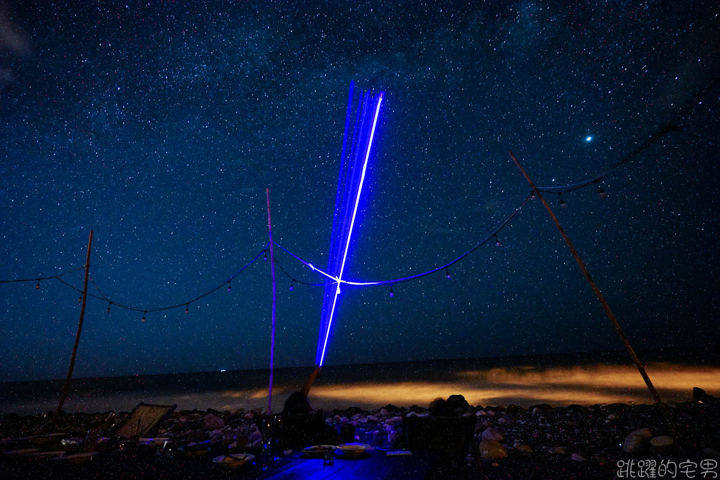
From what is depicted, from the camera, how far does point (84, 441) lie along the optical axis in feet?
20.2

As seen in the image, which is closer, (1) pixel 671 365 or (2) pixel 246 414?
(2) pixel 246 414

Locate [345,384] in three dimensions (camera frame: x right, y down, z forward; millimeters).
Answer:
(-1708, 17550, 44188)

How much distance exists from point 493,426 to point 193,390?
1888 inches

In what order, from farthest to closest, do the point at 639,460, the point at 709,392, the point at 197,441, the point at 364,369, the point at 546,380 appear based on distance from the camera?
the point at 364,369
the point at 546,380
the point at 709,392
the point at 197,441
the point at 639,460

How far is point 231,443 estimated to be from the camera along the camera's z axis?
17.4ft

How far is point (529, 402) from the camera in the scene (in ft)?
75.4

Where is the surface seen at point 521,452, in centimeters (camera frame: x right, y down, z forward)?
(369, 486, 834)

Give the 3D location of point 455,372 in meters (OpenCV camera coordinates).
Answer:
(14.21, 19.64, 54.16)

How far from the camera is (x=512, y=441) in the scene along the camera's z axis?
9.26m

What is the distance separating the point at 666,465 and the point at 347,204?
10.1 m

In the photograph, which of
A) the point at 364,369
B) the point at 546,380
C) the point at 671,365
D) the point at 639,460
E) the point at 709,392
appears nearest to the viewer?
the point at 639,460

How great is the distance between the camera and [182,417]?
1545 centimetres

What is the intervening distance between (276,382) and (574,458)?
5075 centimetres

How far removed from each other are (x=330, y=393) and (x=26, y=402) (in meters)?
32.6

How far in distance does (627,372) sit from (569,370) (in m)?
7.43

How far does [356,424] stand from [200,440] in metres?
4.80

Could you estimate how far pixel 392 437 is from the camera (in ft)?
30.1

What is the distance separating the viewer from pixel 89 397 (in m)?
41.4

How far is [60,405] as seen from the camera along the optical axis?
11711 millimetres

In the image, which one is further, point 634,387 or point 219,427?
point 634,387

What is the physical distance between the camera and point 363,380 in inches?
1969

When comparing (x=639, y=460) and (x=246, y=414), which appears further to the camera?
(x=246, y=414)
